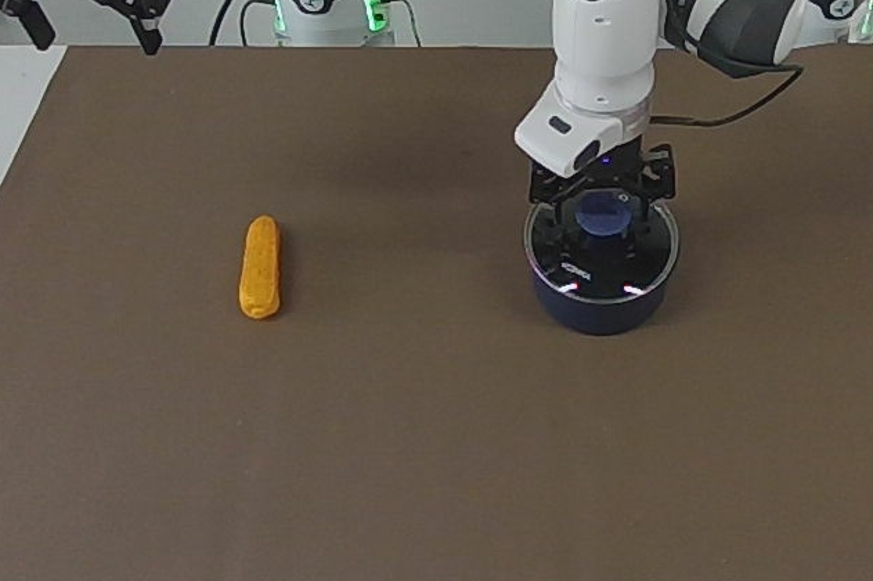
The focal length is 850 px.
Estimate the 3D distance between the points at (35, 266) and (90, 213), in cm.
8.7
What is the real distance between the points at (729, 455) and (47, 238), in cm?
84.4
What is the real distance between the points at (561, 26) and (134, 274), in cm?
64.1
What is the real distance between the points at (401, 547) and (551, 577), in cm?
14.9
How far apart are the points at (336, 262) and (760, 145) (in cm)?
57.0
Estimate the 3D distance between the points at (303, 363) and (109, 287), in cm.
26.1
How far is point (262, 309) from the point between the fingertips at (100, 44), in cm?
35.9
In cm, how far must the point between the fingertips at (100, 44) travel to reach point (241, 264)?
36.1
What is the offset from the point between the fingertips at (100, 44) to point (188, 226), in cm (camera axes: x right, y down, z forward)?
-7.4, 16.1, 34.1
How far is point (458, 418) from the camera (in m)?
0.907
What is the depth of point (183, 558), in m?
0.821
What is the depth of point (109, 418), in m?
0.902
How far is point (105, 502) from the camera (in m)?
0.852
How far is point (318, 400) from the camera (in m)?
0.919
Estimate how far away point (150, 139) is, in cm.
113.3
